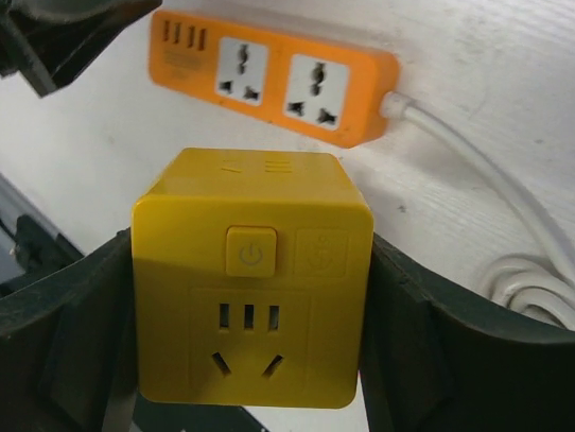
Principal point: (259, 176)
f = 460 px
Q1. With axes x right, y up, z backward, give the vector in meters that goes from the camera to the orange power strip.
A1. (0.025, 0.048, -0.241)

Q2. Give the 3D coordinates of the yellow plug adapter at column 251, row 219 relative to the camera origin, in meters, with the axis convention x right, y up, z backward.
A2. (-0.002, -0.010, -0.107)

